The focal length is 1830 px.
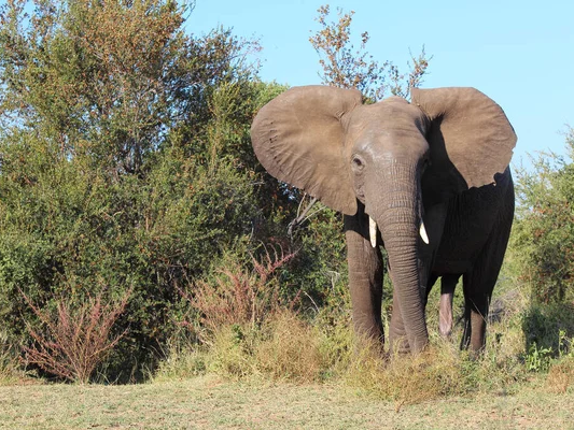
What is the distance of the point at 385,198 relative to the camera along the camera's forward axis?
14960 mm

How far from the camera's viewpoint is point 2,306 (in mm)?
20927

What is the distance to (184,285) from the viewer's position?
2381cm

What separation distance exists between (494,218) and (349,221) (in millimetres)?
3180

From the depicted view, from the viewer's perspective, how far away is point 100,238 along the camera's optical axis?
2296 cm

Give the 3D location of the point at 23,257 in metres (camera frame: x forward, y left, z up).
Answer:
(21.61, 3.12, -0.50)

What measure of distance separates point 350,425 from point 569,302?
46.4 ft

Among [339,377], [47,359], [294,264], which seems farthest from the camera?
[294,264]

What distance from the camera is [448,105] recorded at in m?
17.7

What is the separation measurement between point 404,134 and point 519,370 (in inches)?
104

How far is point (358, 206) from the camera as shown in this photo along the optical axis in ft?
54.9

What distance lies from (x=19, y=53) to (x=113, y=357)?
8.32 m

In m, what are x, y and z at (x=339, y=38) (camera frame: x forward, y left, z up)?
(29.00, -0.84, 2.81)

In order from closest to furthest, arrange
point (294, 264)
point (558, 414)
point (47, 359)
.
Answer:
point (558, 414) → point (47, 359) → point (294, 264)

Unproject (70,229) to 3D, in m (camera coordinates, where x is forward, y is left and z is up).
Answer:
(22.68, 2.69, -0.18)

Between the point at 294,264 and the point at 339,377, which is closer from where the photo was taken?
the point at 339,377

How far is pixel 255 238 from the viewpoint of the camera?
84.6 feet

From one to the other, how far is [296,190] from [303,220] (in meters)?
1.73

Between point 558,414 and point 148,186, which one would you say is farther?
point 148,186

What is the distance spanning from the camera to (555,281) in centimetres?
2806

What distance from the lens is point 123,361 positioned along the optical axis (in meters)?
23.0

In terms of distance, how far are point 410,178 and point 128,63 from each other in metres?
11.9

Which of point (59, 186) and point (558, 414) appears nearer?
point (558, 414)
